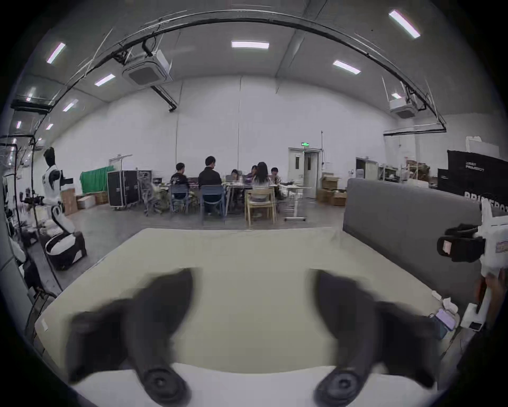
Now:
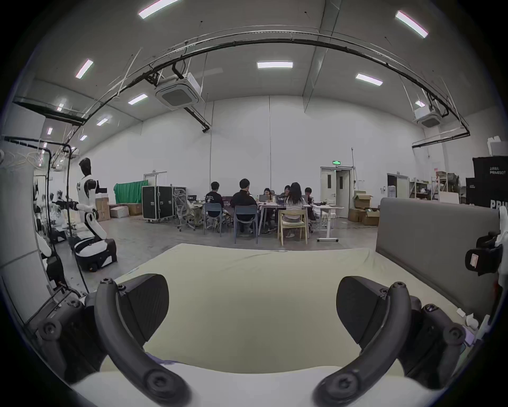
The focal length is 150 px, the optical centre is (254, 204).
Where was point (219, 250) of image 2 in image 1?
[183, 232]
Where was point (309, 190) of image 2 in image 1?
[275, 170]
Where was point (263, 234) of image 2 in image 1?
[230, 214]
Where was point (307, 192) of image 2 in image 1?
[274, 171]
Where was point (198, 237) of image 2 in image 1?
[165, 221]
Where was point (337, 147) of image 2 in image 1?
[306, 129]
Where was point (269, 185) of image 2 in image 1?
[236, 166]
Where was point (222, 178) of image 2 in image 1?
[187, 157]
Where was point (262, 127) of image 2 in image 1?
[230, 107]
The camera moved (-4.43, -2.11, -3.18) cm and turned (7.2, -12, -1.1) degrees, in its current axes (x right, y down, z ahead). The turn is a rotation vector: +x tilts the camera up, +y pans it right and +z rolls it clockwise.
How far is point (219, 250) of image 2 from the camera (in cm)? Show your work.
Same point in image 1: (183, 232)
Lens distortion: too large to triangulate
Depth by eye ~ 135.3 cm
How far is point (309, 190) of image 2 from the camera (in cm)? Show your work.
Same point in image 1: (275, 170)
Lens distortion: small
With the camera's turn undone = (275, 170) rotated by (-7.2, 12, 1.1) degrees = (308, 189)
Disparity in x = 308 - 309 = -1 px, too small to triangulate
Depth by eye ~ 425.2 cm
